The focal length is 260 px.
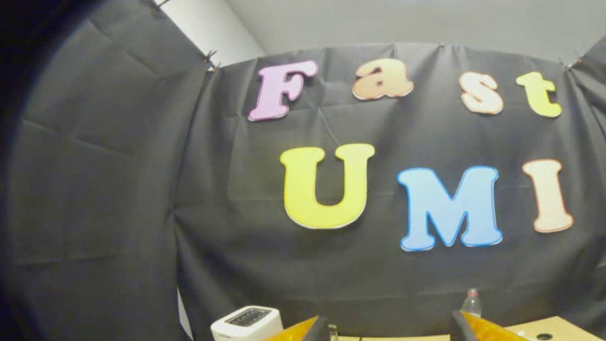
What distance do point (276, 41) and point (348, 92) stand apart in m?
1.890

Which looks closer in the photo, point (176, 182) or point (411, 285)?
point (411, 285)

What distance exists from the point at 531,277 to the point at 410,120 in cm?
83.3

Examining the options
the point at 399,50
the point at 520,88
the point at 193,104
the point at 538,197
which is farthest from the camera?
the point at 193,104

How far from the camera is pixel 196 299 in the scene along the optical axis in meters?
0.951

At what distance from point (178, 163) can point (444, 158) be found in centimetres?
117.1

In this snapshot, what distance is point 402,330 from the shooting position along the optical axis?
2.246 ft

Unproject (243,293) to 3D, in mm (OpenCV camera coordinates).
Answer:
(-269, 523, 901)

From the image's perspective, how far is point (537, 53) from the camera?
154.0 cm

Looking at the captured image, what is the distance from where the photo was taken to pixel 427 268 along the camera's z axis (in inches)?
28.85

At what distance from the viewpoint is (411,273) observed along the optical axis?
0.746 meters

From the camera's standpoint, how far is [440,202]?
0.791 metres

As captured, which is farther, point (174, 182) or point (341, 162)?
point (174, 182)

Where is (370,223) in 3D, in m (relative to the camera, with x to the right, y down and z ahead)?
(0.227, 0.205, 0.841)

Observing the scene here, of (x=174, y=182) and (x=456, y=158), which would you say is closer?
(x=456, y=158)

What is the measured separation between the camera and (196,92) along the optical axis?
1317 mm

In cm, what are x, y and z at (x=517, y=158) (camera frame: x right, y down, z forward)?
(80.5, -8.6, 73.4)

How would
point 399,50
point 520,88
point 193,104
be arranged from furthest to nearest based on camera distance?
point 193,104 > point 399,50 > point 520,88

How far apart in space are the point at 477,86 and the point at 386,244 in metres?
0.869

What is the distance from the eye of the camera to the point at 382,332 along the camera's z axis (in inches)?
27.82

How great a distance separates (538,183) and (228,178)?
124.9cm

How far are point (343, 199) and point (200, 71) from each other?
3.961 feet

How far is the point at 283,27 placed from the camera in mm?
2246
